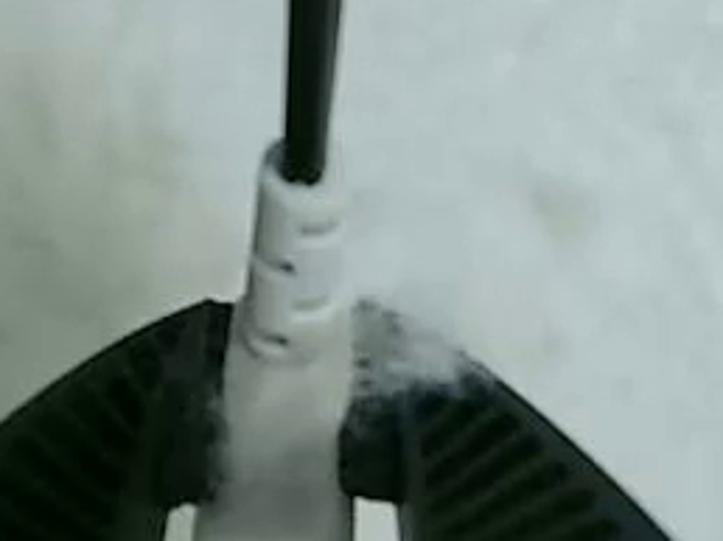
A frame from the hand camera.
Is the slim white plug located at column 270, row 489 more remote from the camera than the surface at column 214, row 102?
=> Nope
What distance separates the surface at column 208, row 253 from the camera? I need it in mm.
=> 173 millimeters
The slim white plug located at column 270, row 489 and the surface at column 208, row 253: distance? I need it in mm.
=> 53 millimeters
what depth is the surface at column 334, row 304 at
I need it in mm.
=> 119 millimeters
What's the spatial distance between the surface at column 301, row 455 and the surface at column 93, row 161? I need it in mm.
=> 66 millimeters
